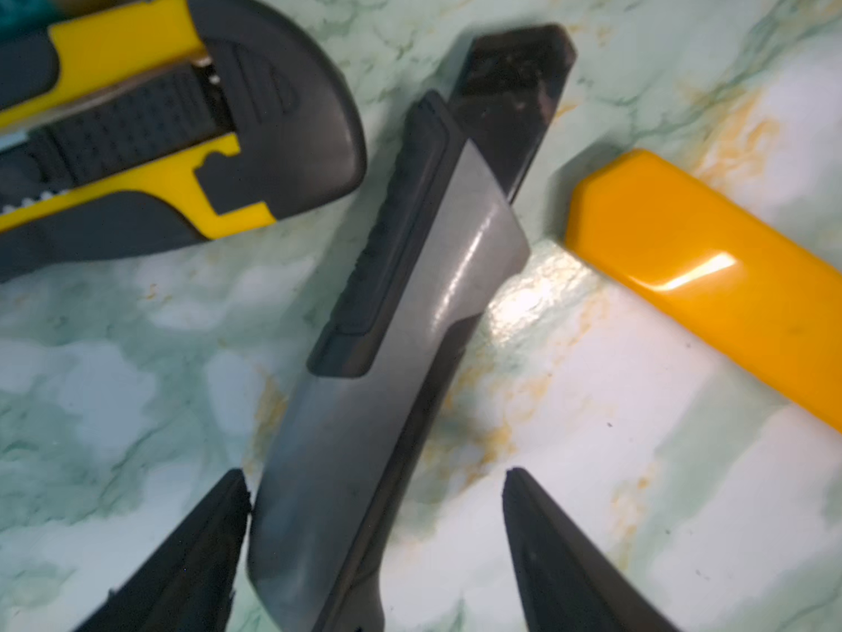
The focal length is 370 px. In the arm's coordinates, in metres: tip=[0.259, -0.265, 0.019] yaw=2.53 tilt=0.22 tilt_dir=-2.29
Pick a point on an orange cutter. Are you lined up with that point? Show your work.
Orange cutter: at (718, 286)
Spot straight below the gripper: (368, 488)
Gap right in the picture ≈ 0.074 m
Gap up in the picture ≈ 0.051 m
Picture right, in the arm's axes = (cos(yaw), sin(yaw)) = (cos(2.53), sin(2.53)) = (-0.819, 0.574)
Picture up, in the arm's axes = (-sin(yaw), cos(yaw)) = (-0.574, -0.819)
Move = gap right · picture right + gap up · picture up = 0.074 · (-0.819, 0.574) + 0.051 · (-0.574, -0.819) = (-0.090, 0.001) m
Target = tip + move = (0.259, -0.265) + (-0.090, 0.001) = (0.169, -0.264) m
Length of the move = √((-0.090)² + 0.001²) = 0.090 m
Lined up (within 0.02 m)? 0.090 ≥ 0.02, so no
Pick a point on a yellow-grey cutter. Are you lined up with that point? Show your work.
Yellow-grey cutter: at (118, 136)
Spot straight below the gripper: (368, 488)
Gap right in the picture ≈ -0.046 m
Gap up in the picture ≈ 0.079 m
Picture right, in the arm's axes = (cos(yaw), sin(yaw)) = (cos(2.53), sin(2.53)) = (-0.819, 0.574)
Picture up, in the arm's axes = (-sin(yaw), cos(yaw)) = (-0.574, -0.819)
Move = gap right · picture right + gap up · picture up = -0.046 · (-0.819, 0.574) + 0.079 · (-0.574, -0.819) = (-0.008, -0.091) m
Target = tip + move = (0.259, -0.265) + (-0.008, -0.091) = (0.251, -0.356) m
Length of the move = √((-0.008)² + (-0.091)²) = 0.091 m
Lined up (within 0.02 m)? 0.091 ≥ 0.02, so no
